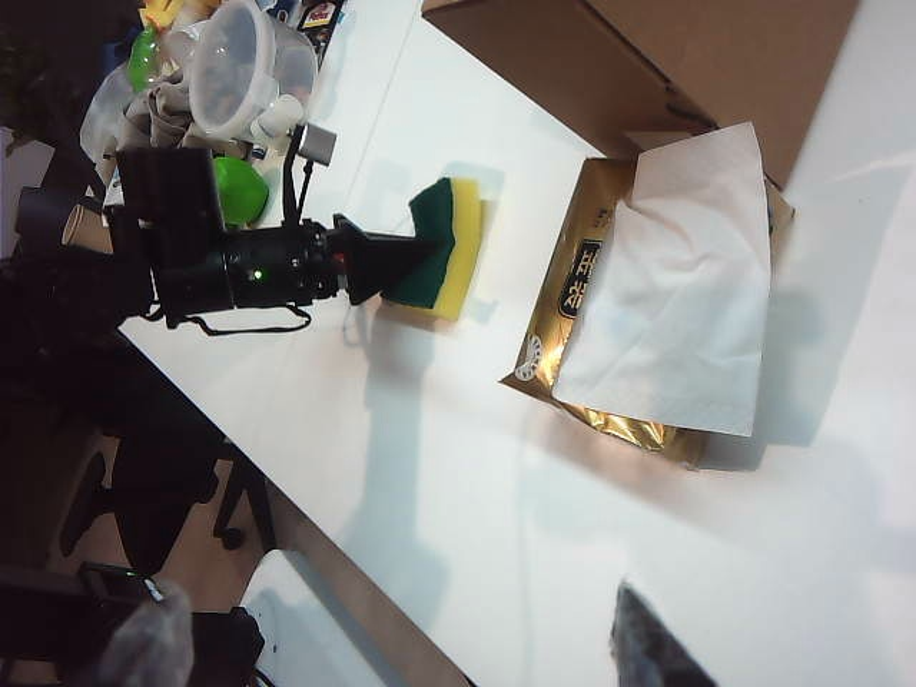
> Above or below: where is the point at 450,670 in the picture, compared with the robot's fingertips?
below
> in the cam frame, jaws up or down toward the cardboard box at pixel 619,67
up
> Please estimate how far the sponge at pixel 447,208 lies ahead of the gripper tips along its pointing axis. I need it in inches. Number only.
16.4
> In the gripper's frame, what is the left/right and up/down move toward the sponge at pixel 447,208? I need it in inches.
left: 0.6, down: 3.6
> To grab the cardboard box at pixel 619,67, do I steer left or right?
right
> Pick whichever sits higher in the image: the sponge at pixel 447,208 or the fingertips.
the sponge at pixel 447,208
